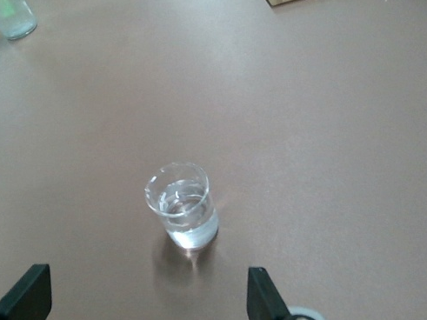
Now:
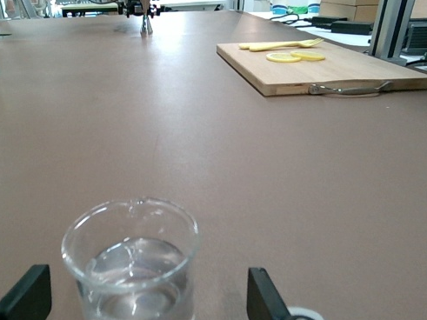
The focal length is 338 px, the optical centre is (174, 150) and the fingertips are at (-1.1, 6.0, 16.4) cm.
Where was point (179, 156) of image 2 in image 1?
[202, 94]
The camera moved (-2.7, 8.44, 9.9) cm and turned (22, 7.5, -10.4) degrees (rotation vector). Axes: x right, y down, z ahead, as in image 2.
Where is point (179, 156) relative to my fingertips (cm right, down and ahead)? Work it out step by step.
Same point in image 1: (202, 94)
Lens distortion: small
Without the rotation = (202, 94) rotated by (-22, -7.5, 10.4) degrees = (155, 227)
Parallax in y = 227 - 156 = 71 px
Pixels from centre = 227 - 150 = 77 px
Depth = (focal length × move down - pixels from centre × move ahead) / parallax = (338 × 8.44 - 77 × 9.9) / 71 = (2852.72 - 762.3) / 71 = 2090.42 / 71 = 29.4 cm
Right of the camera = (x - centre x) × depth / focal length = (179 - 174) × 29.4 / 338 = 0.4 cm
Down from the camera = (y - centre y) × depth / focal length = (156 - 150) × 29.4 / 338 = 0.5 cm
From the fingertips = (right, down, depth) - fingertips = (0.4, 0.5, 29.4) - (-1.1, 6.0, 16.4) = (1.5, -5.5, 13.0) cm
If I closed now, would that point be between the fingertips? no
